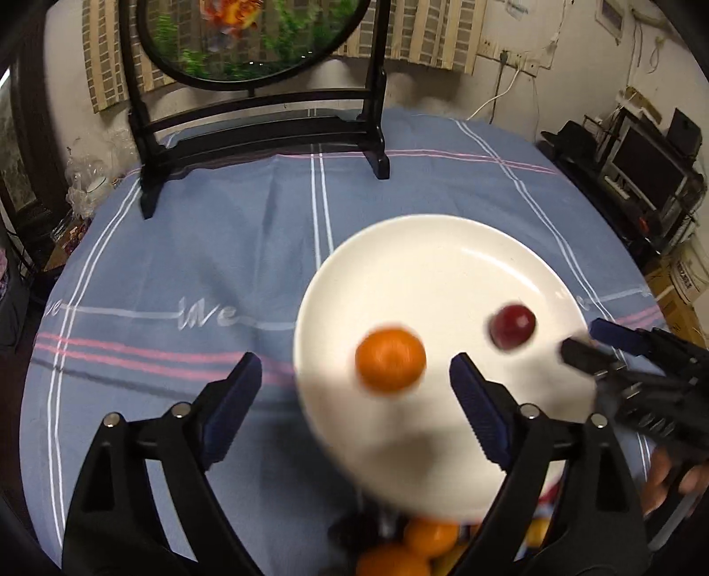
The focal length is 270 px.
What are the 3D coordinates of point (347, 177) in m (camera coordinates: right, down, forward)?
(-0.009, -0.138, 0.346)

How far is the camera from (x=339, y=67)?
736 millimetres

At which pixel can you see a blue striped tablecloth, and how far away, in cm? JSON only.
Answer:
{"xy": [199, 265], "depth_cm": 23.1}

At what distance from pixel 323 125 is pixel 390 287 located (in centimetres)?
26.4

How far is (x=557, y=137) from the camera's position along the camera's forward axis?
32.43 inches

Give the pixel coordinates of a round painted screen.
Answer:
(257, 40)

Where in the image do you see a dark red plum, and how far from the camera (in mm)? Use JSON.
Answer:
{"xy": [511, 327], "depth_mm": 182}

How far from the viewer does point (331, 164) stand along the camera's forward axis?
36.5 centimetres

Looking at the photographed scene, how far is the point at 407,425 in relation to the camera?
0.16 m

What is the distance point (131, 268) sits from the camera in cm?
22.7

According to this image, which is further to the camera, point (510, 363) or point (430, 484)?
point (510, 363)

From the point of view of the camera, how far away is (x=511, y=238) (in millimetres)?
241

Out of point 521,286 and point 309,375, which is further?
point 521,286

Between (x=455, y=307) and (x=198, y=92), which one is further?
(x=198, y=92)

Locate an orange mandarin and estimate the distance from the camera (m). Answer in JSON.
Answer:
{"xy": [390, 365], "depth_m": 0.158}

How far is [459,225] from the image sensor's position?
0.25 metres

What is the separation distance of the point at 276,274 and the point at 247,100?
0.24 metres

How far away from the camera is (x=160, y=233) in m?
0.26

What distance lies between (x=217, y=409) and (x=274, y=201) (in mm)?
267

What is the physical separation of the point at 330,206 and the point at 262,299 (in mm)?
141

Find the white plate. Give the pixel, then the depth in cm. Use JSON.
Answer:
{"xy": [443, 262], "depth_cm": 24.5}

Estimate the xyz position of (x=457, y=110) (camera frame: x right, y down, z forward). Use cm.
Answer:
(42.2, -69.6, 89.3)
